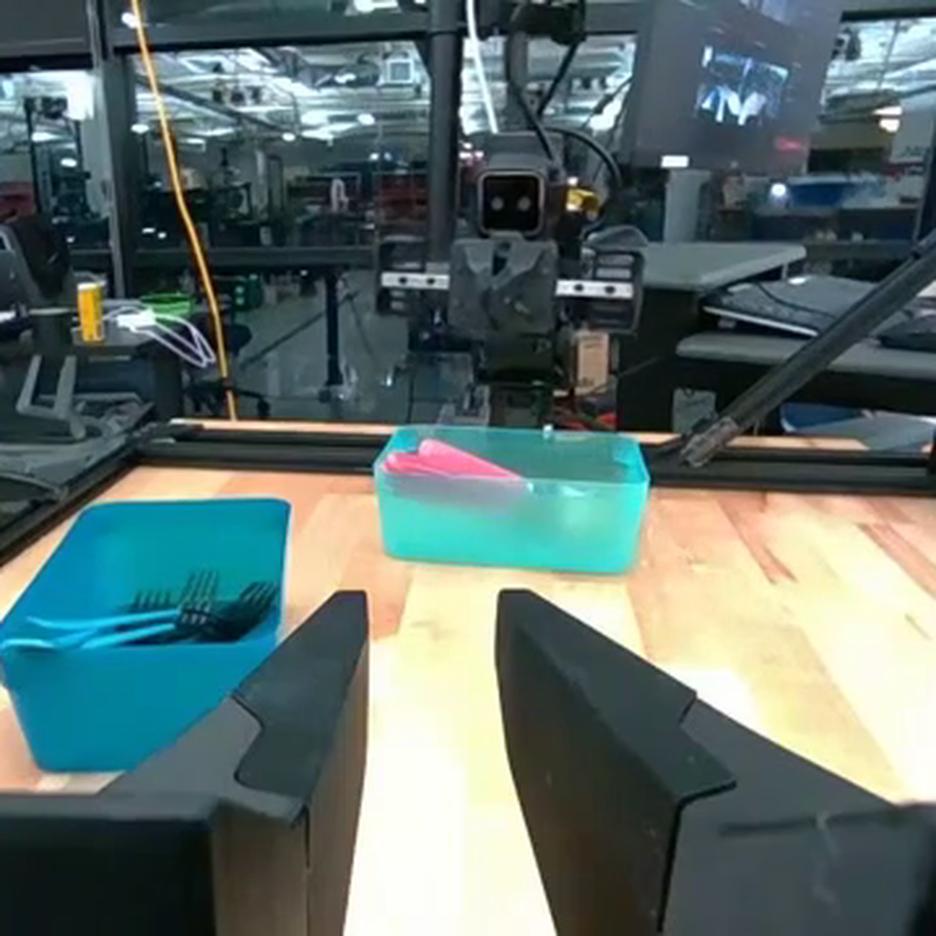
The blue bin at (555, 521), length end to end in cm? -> Roughly 17.5 centimetres at its longest.
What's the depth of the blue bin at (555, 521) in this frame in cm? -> About 56.3 centimetres.
